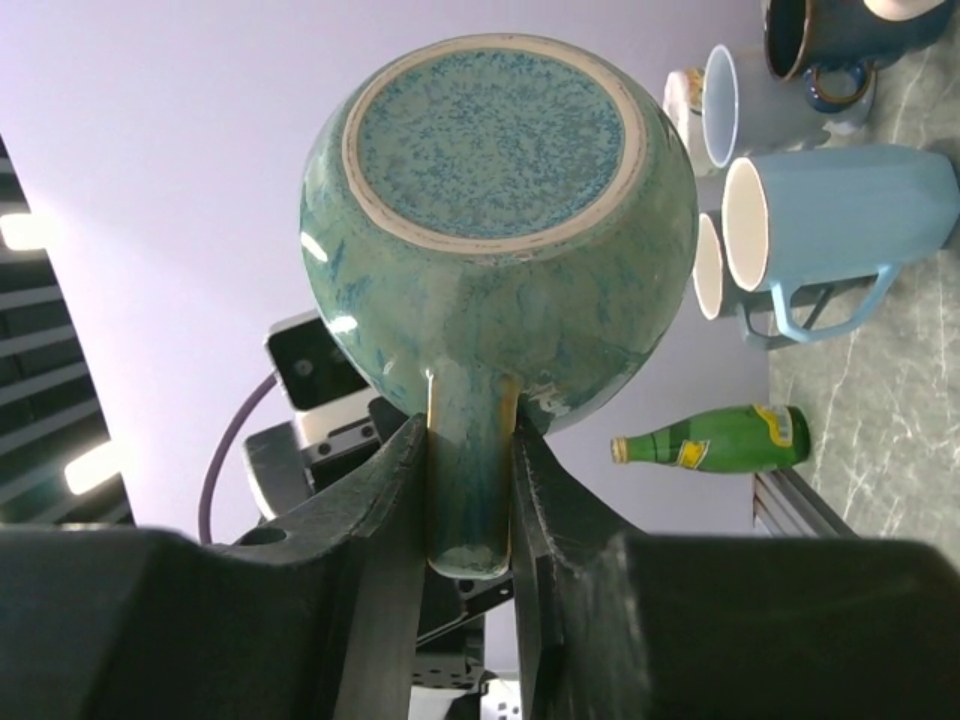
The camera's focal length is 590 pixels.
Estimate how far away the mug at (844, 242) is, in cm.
34.6
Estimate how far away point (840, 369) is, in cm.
49.0
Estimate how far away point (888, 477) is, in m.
0.432
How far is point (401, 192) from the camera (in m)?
0.132
